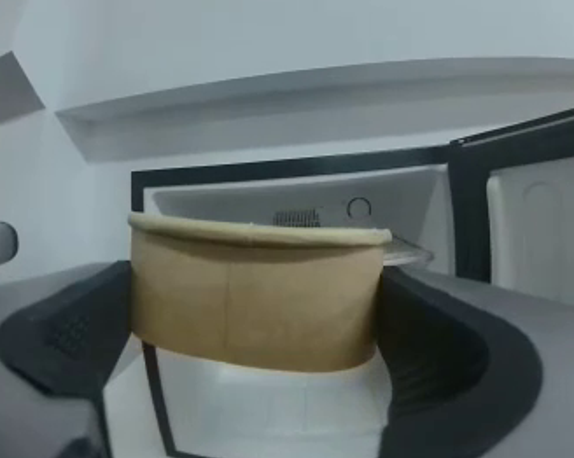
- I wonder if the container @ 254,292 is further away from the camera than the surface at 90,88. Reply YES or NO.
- NO
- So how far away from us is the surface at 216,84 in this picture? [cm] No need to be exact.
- 59 centimetres
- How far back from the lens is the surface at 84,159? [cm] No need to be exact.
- 76 centimetres
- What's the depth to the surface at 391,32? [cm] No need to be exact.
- 53 centimetres
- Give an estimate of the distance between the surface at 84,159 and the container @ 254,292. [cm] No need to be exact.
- 100 centimetres
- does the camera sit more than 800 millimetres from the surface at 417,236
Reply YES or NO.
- NO
